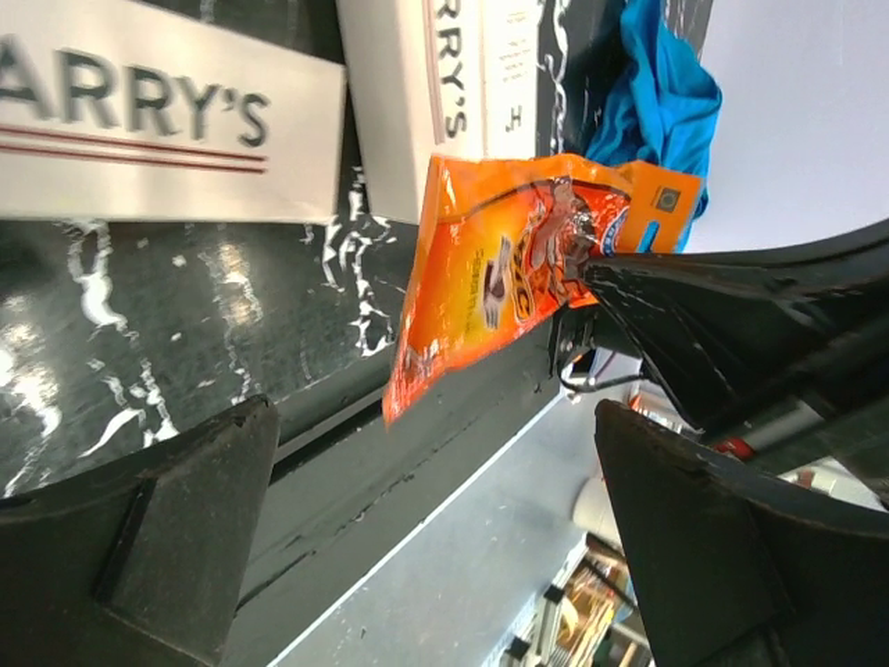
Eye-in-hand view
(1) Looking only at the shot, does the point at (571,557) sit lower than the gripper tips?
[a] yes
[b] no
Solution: [a]
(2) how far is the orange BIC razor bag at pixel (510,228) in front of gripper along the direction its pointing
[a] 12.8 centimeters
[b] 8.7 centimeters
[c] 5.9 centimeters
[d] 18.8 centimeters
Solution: [c]
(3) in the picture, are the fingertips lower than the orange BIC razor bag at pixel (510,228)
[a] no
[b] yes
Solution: [b]
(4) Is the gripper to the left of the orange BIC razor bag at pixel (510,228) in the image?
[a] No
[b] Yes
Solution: [b]
